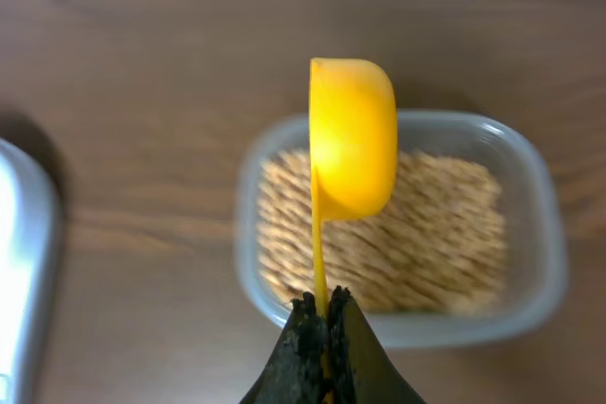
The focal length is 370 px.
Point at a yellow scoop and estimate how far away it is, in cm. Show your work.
Position in the image: (352, 106)
Edges: (312, 187), (392, 187)
Apparent size = 392 - 312 = 80 px
Actual size ≈ 2.8 cm
Depth = focal length · actual size / apparent size = 370 · 2.8 / 80 = 12.9 cm
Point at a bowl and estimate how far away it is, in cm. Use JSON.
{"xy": [467, 136], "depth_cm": 20.6}
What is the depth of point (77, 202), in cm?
27.2
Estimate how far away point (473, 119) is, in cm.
19.9
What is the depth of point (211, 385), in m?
0.23
